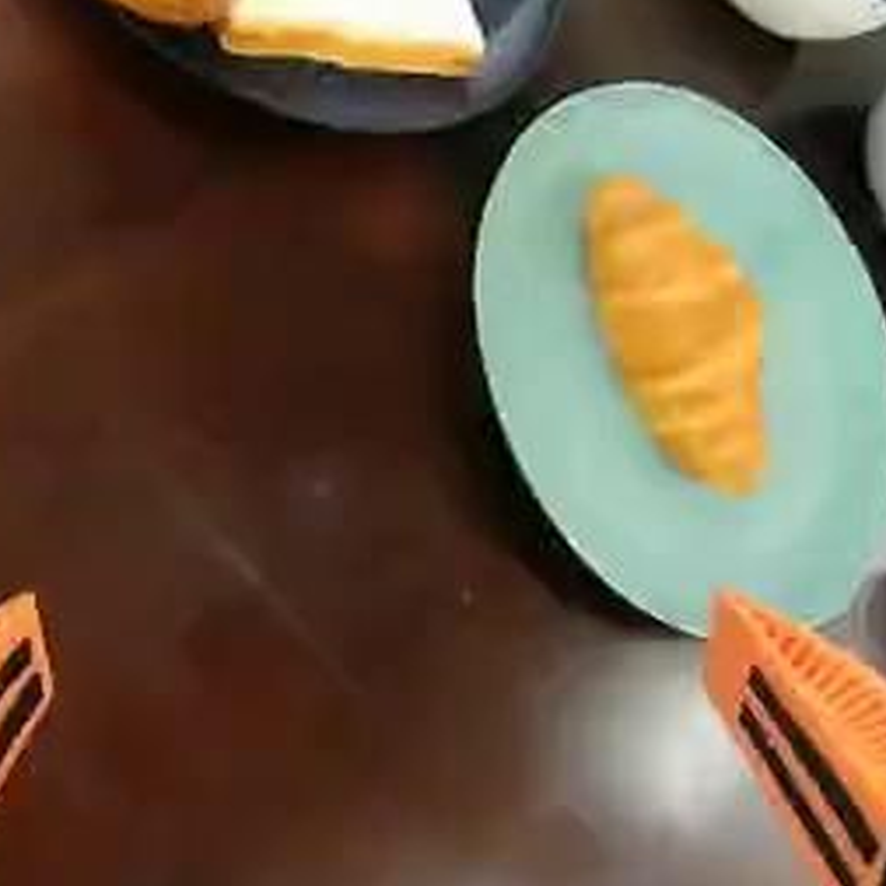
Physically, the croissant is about 12.4 centimeters in length.
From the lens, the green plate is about 35.6 centimeters away.
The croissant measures 6.2 centimeters across.
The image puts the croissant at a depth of 34.3 centimeters.
